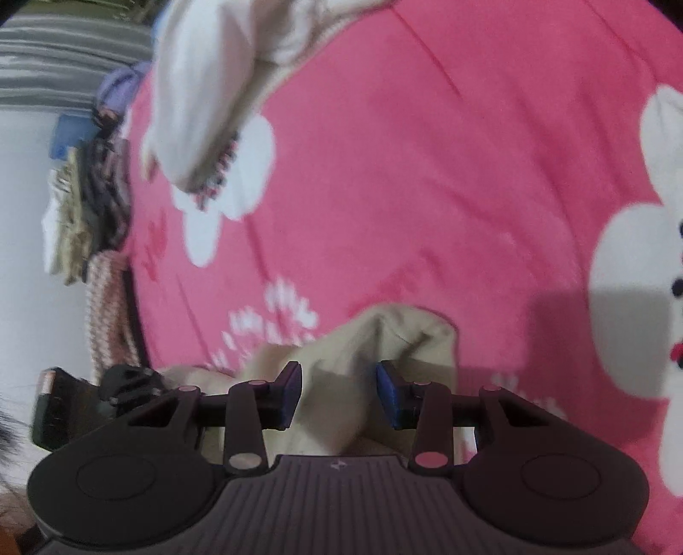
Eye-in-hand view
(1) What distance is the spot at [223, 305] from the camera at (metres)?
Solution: 0.310m
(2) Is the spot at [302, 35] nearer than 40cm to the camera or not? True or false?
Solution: true
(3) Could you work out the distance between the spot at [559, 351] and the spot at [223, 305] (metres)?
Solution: 0.293m
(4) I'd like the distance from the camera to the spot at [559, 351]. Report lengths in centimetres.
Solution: 13.5cm
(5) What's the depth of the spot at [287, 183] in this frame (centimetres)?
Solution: 24.8cm
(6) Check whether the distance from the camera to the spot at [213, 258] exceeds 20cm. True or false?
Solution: true
